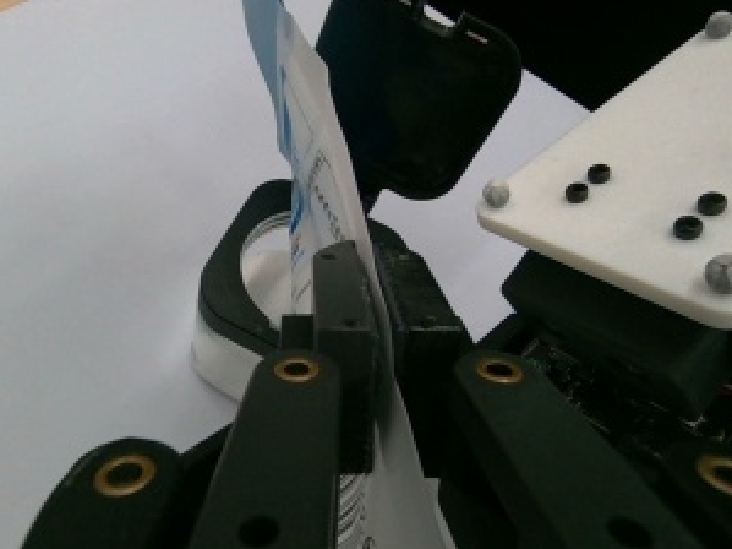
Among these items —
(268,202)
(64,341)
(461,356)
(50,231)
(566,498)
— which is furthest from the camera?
(50,231)

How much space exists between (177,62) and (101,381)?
22.6 cm

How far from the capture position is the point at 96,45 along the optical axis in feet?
1.107

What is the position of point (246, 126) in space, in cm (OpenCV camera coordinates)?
(-7.9, -9.7, 34.2)

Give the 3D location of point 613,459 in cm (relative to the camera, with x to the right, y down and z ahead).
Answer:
(2.7, 2.0, 6.1)

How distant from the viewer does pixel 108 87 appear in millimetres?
323

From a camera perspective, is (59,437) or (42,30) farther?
(42,30)

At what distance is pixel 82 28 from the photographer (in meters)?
0.341

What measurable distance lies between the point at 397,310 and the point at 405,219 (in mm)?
262

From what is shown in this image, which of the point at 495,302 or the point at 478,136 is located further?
the point at 495,302

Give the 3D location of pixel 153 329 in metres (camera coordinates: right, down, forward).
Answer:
(-0.107, 0.028, 0.256)

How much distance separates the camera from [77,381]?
0.232 m

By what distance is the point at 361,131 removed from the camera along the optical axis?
0.707 feet

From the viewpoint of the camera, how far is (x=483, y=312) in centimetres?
32.9

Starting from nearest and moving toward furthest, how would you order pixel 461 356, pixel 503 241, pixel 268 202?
pixel 461 356, pixel 268 202, pixel 503 241

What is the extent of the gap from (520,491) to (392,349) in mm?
33

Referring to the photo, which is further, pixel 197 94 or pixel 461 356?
pixel 197 94

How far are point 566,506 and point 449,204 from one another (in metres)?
0.321

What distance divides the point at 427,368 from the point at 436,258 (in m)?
0.257

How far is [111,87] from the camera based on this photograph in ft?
1.061

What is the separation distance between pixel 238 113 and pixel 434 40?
193 millimetres

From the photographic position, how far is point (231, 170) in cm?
32.1

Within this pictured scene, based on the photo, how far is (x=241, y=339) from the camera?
19.0cm
